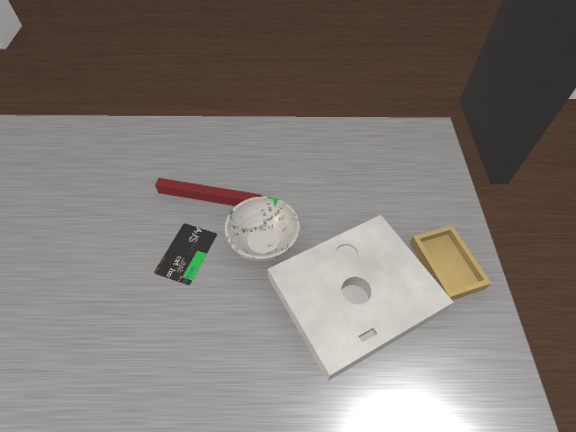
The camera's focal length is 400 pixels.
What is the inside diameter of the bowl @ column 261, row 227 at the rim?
0.092 m.

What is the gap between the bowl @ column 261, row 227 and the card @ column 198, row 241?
0.031 m.

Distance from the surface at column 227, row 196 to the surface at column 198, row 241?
0.078 m.

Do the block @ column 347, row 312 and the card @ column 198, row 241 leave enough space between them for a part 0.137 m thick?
No.

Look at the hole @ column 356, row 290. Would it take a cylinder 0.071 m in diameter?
No.

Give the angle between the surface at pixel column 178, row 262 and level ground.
0 degrees.

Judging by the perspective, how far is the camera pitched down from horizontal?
55 degrees.

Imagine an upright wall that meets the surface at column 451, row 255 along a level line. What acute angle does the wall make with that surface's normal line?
0 degrees.

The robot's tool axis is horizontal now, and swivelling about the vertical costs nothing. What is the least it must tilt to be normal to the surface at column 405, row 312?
90 degrees.

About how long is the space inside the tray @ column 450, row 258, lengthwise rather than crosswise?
0.081 m.

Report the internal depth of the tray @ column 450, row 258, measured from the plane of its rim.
0.012 m.

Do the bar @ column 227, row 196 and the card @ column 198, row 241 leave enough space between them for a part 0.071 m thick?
No.

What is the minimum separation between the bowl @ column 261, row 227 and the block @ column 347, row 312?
0.007 m.

